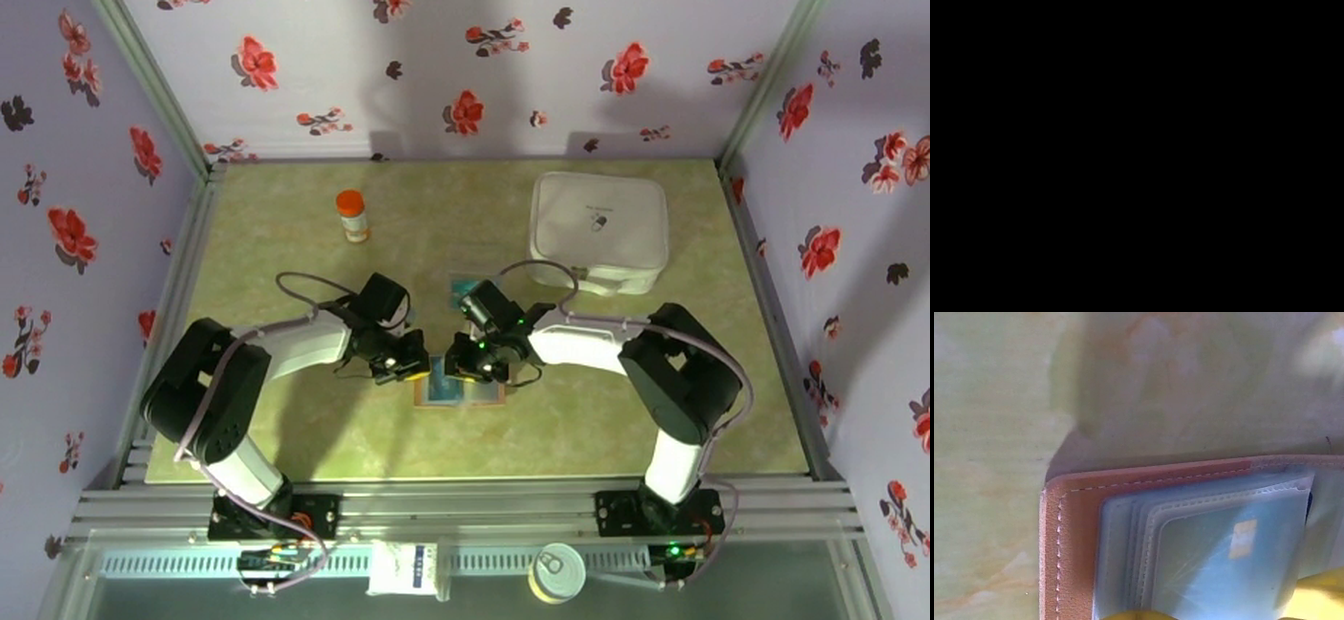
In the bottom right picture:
Up or down in image to aim the jaws at the teal-blue credit card at [1229, 548] = up
side shift to align with the teal-blue credit card at [1229, 548] = right by 2.4 centimetres
lens-to-teal-blue credit card at [1229, 548] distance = 9.7 centimetres
